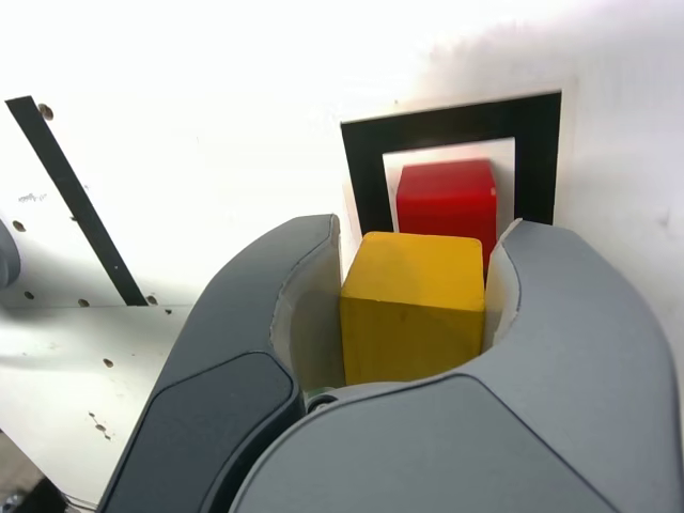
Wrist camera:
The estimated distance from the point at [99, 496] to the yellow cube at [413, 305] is 60.7 cm.
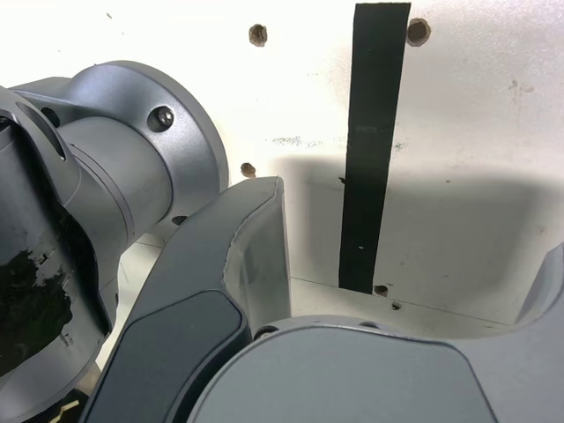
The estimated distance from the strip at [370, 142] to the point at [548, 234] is 8.9 cm.
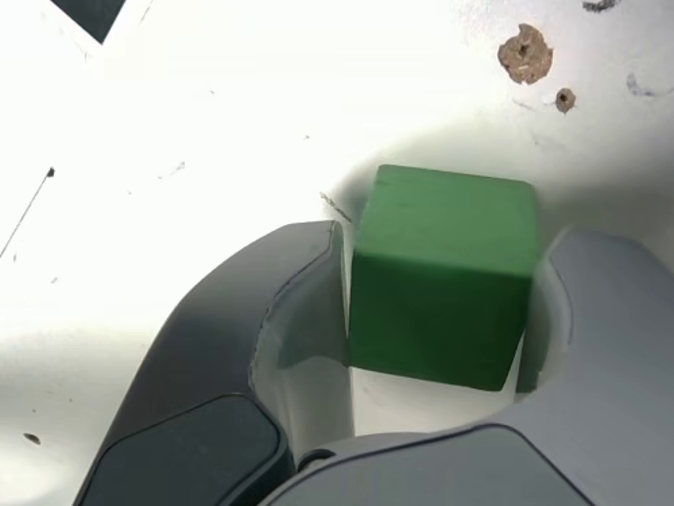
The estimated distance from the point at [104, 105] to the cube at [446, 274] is 11.0 cm.
